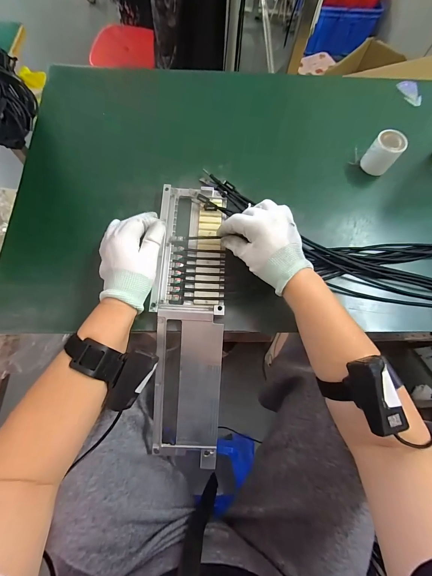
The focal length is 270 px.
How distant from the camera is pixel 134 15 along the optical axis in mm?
1122

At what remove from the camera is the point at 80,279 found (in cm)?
41.8

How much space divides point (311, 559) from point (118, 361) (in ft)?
1.137

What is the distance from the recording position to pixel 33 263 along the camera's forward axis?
0.398m

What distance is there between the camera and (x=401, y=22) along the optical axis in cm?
139.6

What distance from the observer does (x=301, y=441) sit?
0.367 m

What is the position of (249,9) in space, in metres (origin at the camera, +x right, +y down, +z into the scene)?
(0.214, -1.778, 1.710)

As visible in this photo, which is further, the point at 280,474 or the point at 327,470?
the point at 280,474

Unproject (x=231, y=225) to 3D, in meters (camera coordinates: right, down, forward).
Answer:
(0.020, -0.081, 0.348)

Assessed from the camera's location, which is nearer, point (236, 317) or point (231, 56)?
point (236, 317)

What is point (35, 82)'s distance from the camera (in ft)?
1.808

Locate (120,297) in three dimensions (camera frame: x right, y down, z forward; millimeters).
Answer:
(-115, 12, 324)

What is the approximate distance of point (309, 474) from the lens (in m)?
0.348

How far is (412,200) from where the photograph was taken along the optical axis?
465 millimetres

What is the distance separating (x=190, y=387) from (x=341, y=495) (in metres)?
0.225

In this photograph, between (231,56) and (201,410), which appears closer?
(201,410)

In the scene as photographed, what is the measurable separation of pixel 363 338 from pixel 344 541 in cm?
25.2

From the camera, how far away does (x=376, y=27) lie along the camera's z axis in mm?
1520

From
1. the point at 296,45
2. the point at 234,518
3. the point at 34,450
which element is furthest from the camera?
the point at 296,45

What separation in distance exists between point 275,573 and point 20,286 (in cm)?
50.6

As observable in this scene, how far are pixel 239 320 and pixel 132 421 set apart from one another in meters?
0.201

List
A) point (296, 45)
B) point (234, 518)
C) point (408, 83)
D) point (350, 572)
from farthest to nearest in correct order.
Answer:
point (296, 45) → point (408, 83) → point (234, 518) → point (350, 572)

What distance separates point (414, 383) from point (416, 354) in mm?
125
